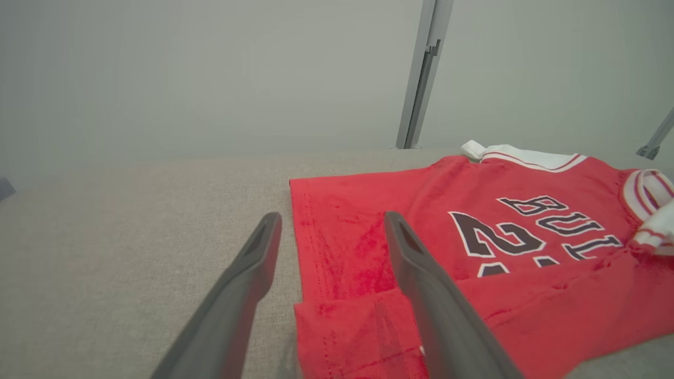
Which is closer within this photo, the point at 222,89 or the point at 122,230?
the point at 122,230

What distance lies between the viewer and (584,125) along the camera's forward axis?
2.584 feet

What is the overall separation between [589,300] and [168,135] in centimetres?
70.5

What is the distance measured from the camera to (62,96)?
479mm

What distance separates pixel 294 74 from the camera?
1.821ft

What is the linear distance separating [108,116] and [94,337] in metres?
0.562

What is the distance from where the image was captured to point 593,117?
77.7 centimetres

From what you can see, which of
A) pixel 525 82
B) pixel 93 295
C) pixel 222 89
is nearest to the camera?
pixel 93 295

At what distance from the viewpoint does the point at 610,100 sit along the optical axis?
75.0 centimetres

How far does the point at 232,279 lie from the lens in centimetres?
7.3

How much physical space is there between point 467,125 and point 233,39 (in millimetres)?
623

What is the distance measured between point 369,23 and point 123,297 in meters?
0.604

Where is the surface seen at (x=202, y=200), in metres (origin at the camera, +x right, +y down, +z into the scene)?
(-0.136, -0.001, 0.262)

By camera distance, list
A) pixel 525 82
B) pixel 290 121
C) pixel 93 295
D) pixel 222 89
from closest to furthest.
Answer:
pixel 93 295 → pixel 222 89 → pixel 290 121 → pixel 525 82

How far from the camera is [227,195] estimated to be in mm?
271

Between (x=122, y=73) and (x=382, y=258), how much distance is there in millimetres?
611

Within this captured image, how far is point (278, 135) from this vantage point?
2.049 feet

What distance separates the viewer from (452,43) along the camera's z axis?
590 millimetres

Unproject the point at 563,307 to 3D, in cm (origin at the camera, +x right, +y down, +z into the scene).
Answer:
(13.4, 6.2, 14.6)

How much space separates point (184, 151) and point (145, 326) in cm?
54.0

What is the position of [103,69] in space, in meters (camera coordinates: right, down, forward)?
(-0.446, -0.254, 0.472)

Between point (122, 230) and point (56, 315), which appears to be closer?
point (56, 315)
